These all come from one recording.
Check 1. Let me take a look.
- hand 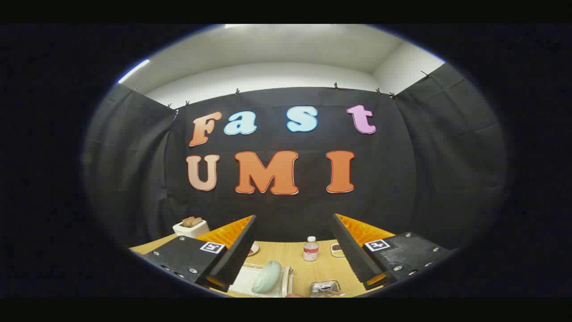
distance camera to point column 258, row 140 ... 70.4 cm
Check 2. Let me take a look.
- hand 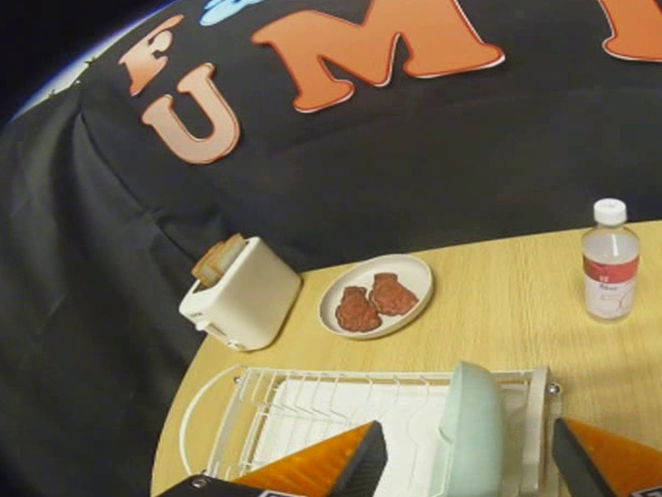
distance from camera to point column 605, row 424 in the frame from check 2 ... 23.5 cm
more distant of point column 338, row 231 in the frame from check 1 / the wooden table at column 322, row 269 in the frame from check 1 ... The wooden table at column 322, row 269 in the frame from check 1
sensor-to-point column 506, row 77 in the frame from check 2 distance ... 41.0 cm
